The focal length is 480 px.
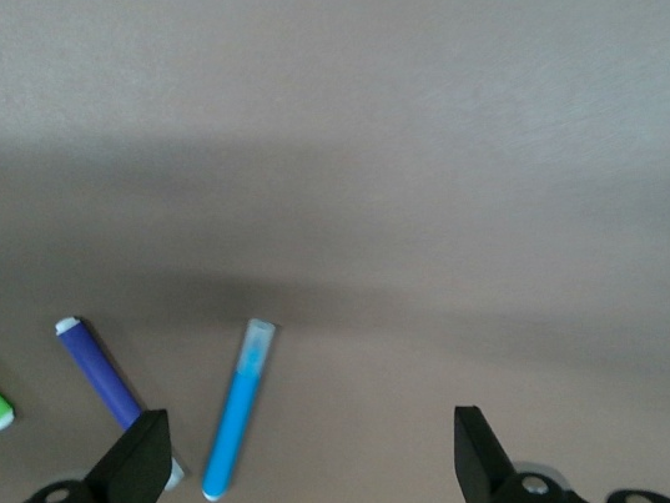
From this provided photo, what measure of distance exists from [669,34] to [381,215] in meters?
0.18

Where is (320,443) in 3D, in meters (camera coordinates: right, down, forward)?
(-0.010, 0.129, 0.327)

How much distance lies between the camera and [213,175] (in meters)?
0.29

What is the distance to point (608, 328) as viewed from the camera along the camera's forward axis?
0.29 m

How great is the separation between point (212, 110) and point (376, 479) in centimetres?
26.2

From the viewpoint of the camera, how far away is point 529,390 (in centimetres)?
30.6

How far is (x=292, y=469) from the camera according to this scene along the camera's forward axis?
333 mm

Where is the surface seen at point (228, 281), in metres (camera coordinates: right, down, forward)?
(-0.066, 0.018, 0.303)

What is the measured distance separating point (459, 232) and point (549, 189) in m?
0.06

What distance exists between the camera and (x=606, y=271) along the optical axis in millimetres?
284

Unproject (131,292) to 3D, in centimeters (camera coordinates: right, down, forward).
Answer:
(-12.9, 2.6, 30.9)

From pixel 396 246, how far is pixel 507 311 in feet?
0.26

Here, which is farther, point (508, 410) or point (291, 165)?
point (508, 410)

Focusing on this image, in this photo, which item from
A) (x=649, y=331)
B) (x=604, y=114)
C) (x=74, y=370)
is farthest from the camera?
(x=74, y=370)

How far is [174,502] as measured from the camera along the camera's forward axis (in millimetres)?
347

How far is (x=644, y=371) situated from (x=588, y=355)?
0.04 metres

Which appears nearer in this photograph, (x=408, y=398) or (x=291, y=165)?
(x=291, y=165)

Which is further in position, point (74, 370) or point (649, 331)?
point (74, 370)

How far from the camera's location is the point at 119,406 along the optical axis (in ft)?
1.04

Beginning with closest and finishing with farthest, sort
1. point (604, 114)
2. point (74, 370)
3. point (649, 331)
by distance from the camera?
point (604, 114) < point (649, 331) < point (74, 370)

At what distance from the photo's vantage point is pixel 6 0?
0.886 ft

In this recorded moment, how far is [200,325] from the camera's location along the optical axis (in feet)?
1.02

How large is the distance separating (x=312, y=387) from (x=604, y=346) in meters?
0.18
